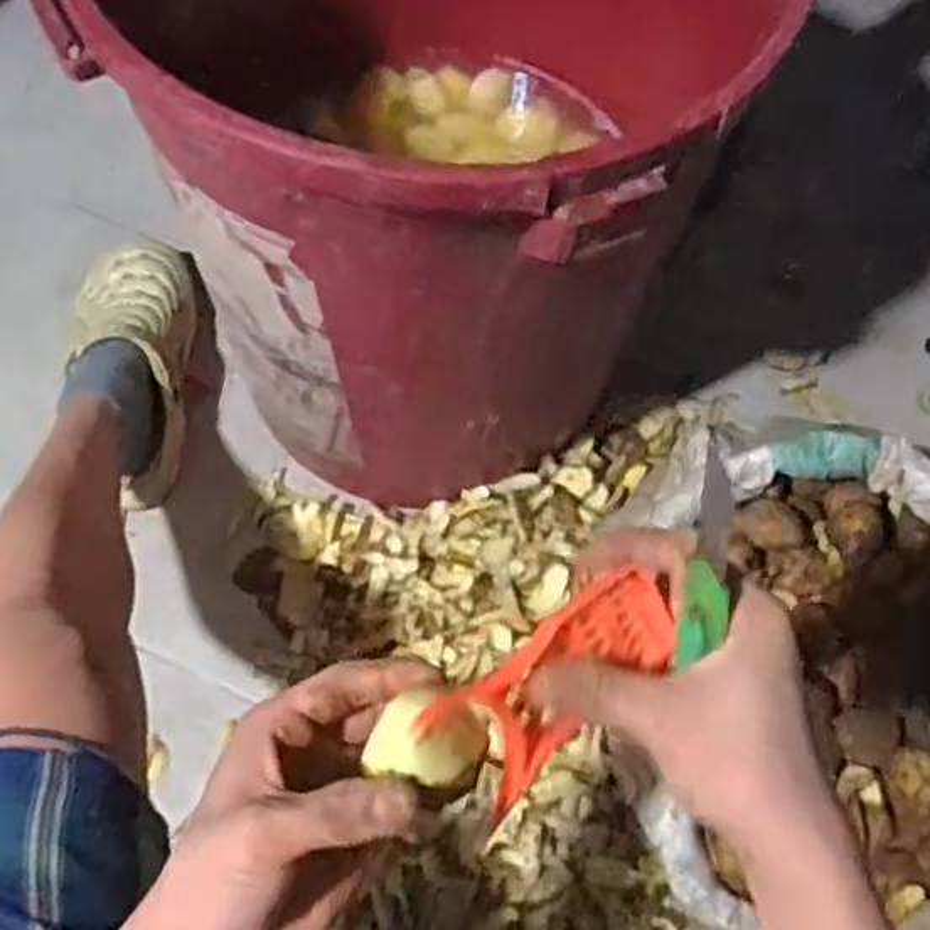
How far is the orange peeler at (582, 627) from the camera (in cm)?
38.8
